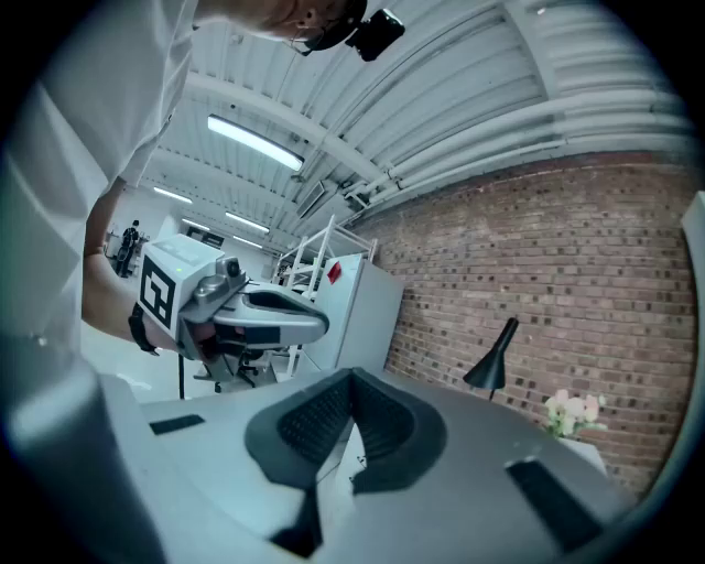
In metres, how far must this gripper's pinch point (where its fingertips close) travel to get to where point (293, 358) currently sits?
1.515

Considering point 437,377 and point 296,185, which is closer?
point 437,377

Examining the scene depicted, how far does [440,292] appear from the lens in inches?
46.33

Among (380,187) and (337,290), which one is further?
(380,187)

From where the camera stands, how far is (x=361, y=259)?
1.091 m

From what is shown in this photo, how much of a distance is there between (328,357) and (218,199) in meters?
4.679

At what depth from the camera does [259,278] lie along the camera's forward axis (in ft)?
15.352

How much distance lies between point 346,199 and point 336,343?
1.870 m

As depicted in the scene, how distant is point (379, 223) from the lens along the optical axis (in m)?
2.097

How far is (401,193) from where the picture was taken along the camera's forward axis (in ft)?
5.340

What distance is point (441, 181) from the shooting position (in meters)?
1.396

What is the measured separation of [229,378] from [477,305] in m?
1.235

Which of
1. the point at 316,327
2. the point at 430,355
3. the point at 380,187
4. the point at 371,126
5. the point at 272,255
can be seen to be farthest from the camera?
the point at 272,255

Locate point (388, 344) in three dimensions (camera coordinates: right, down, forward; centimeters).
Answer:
(29.2, 53.8, 130.5)

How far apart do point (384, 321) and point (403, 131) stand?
180.9 cm

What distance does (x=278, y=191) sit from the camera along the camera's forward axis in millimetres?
2708

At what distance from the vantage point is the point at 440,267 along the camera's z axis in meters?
1.238

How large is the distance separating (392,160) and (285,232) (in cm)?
347.0

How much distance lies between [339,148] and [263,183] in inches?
71.31

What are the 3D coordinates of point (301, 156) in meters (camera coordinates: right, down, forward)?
(-0.567, -1.344, 1.531)

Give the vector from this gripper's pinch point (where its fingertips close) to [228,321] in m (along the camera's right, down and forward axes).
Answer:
(-0.101, -0.017, 0.016)

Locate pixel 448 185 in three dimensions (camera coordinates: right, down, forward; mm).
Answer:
(943, -925, 1371)

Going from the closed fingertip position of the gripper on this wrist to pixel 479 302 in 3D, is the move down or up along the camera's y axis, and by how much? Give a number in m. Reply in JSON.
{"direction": "down", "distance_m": 0.097}

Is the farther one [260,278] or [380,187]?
[260,278]

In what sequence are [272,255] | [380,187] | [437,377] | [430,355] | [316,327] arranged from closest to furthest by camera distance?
[316,327]
[437,377]
[430,355]
[380,187]
[272,255]

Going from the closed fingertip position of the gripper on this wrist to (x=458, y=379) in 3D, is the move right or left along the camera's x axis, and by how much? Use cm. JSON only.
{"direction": "right", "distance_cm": 68.4}

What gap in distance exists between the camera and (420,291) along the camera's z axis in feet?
4.336
